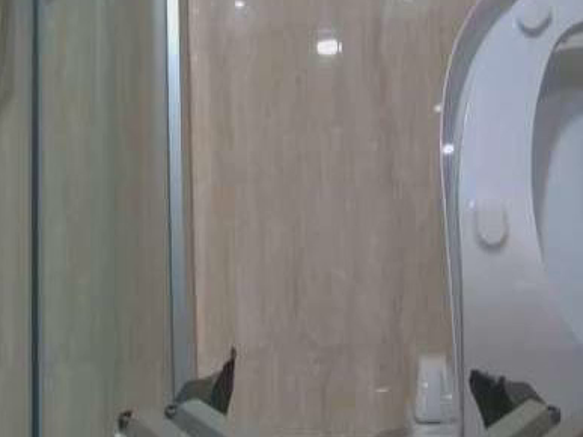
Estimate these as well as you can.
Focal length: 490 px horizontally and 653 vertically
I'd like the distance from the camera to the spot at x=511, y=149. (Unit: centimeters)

51

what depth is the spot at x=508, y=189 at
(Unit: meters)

0.50

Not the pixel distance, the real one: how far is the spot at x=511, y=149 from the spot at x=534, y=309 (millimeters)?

132

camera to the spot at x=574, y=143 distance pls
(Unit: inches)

22

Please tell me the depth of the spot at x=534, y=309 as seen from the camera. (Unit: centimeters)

47

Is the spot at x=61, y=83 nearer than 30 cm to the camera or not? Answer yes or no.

no

